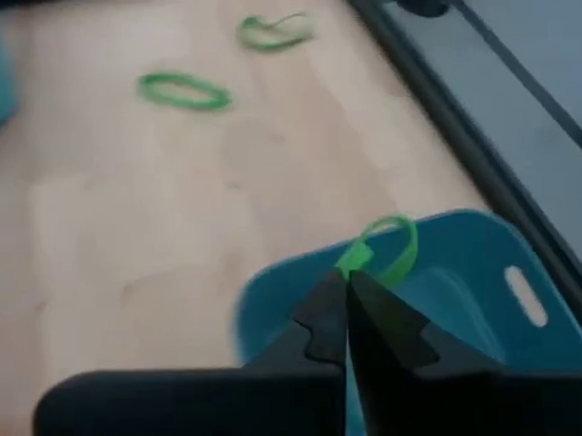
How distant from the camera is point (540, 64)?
5.063 ft

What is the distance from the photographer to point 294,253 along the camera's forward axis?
259mm

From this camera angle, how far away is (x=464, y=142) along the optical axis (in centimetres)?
28.2

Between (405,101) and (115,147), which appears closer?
(115,147)

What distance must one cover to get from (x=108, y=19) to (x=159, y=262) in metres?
0.256

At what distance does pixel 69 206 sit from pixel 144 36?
0.178m

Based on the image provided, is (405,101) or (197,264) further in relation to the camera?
(405,101)

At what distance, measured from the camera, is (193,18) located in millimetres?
374

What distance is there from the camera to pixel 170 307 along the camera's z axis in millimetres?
242

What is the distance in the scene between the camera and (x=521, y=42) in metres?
1.602

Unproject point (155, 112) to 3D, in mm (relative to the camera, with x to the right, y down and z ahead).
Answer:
(-106, -84, 318)

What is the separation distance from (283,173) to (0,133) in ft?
0.707

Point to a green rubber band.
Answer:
[382, 246]

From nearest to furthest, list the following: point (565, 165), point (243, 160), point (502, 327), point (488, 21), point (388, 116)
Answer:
point (502, 327) → point (243, 160) → point (388, 116) → point (565, 165) → point (488, 21)

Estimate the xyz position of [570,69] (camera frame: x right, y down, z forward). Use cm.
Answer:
(113.3, -60.2, 152.9)

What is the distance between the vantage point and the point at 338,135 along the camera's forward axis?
0.307 meters

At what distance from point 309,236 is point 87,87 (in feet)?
0.736

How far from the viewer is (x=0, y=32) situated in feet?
1.190
